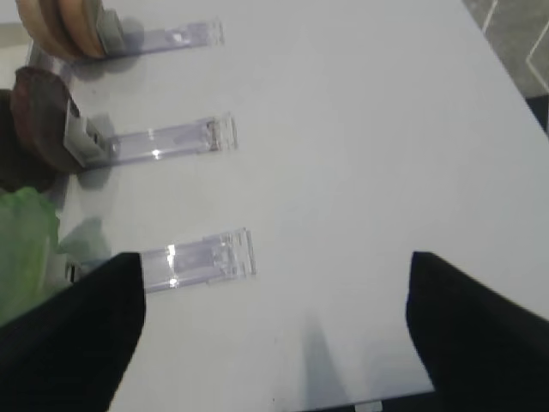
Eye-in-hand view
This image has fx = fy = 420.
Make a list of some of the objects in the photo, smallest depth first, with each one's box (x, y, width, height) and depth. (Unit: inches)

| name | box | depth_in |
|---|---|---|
| green plastic bag | [0, 188, 60, 138] | 11.1 |
| dark brown round object | [11, 67, 72, 106] | 12.6 |
| dark brown round object | [0, 90, 56, 101] | 12.9 |
| clear plastic strip | [142, 228, 114, 65] | 13.0 |
| light brown round object | [16, 0, 67, 61] | 15.0 |
| light brown round object | [57, 0, 49, 58] | 15.3 |
| clear plastic strip | [86, 114, 152, 55] | 15.6 |
| clear plastic strip | [107, 20, 117, 38] | 18.5 |

